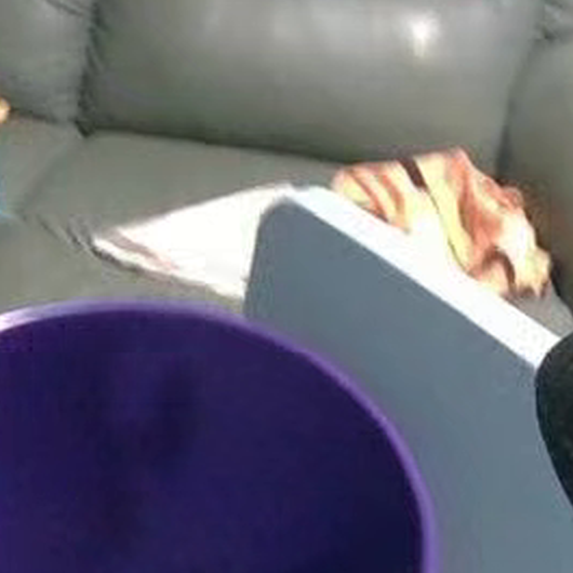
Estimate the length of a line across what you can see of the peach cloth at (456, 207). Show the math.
Physical size ≈ 20.7 cm
Edge pixels: (385, 162), (550, 266)
Apparent size = √((550 − 385)² + (266 − 162)²) = 195 px
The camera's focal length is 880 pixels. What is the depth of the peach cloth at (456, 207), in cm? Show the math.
Depth = focal length × physical size ÷ apparent size = 880 × 20.7 ÷ 195 = 93.4 cm
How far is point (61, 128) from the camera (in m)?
1.08
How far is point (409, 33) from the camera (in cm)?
101.5
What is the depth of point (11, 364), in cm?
50.0
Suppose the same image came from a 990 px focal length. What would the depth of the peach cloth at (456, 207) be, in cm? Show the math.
Depth = focal length × physical size ÷ apparent size = 990 × 20.7 ÷ 195 = 105.1 cm
